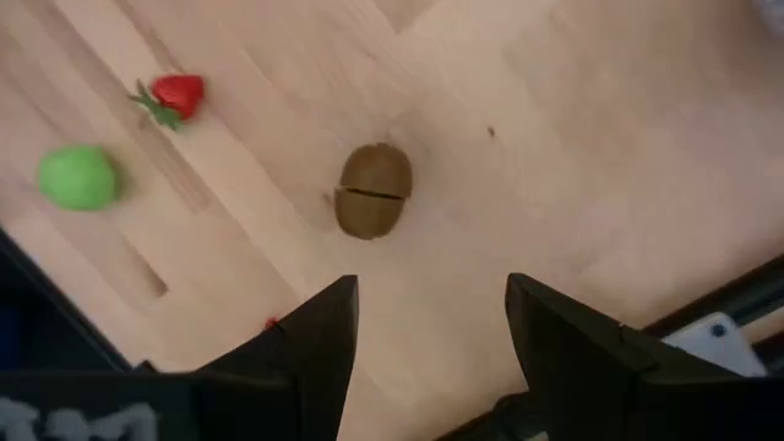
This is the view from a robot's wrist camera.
Operator: With y measured downward from the top of the image, whose center has the higher y number, the toy kiwi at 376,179 or the red toy strawberry at 178,90?
Robot: The toy kiwi
Operator: Is the green ball lost if only the right half of the frame is kept?
Robot: Yes
Operator: From the camera's view, a person staring at the green ball hears 'look at the toy kiwi'. Which way do they turn, left or right?
Robot: Right
Operator: If the red toy strawberry at 178,90 is nudged a bit to the left in the camera view, does the horizontal gap between it and the toy kiwi shrink?
Robot: No
Operator: If this image were projected onto a see-through screen, is the red toy strawberry at 178,90 on the right or left for viewers behind the screen?
Robot: Right
